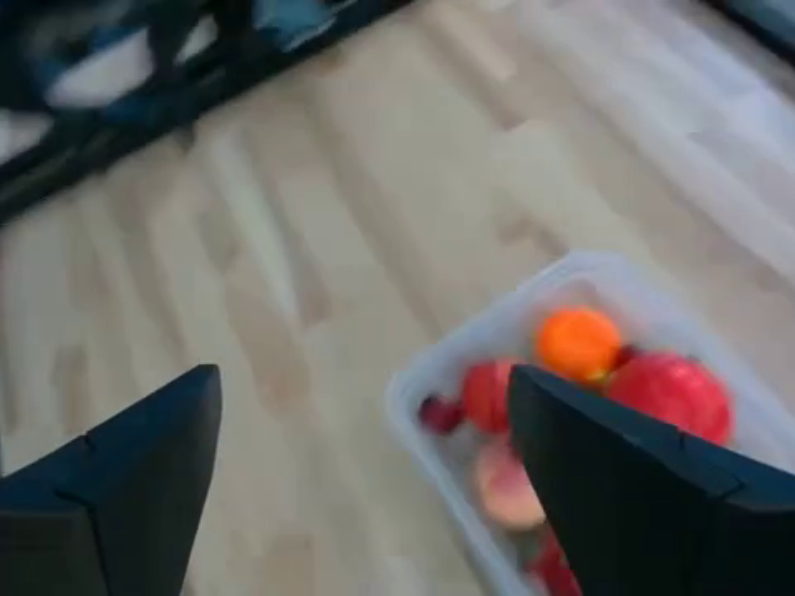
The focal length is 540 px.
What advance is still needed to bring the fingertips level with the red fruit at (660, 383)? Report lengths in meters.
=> 0.144
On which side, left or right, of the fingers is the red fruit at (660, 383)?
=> right
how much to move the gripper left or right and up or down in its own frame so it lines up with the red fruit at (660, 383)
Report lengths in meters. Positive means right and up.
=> 0.156, -0.081
